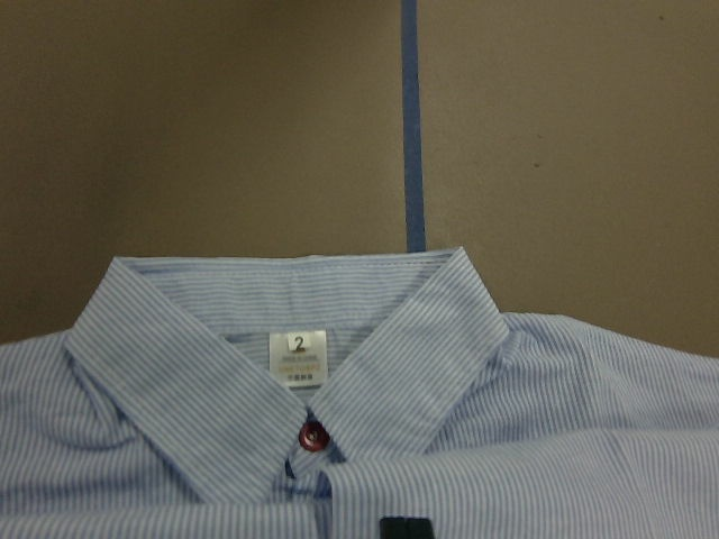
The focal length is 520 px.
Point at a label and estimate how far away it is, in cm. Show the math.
Pixel: (298, 353)
Edge pixels: (269, 360), (325, 358)
Apparent size = √((325 - 269)² + (360 - 358)²) = 56 px
Physical size ≈ 2.5 cm
Depth = focal length · physical size / apparent size = 520 · 2.5 / 56 = 23.2 cm
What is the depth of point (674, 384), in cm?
25.7
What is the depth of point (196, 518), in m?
0.175
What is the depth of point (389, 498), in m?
0.181
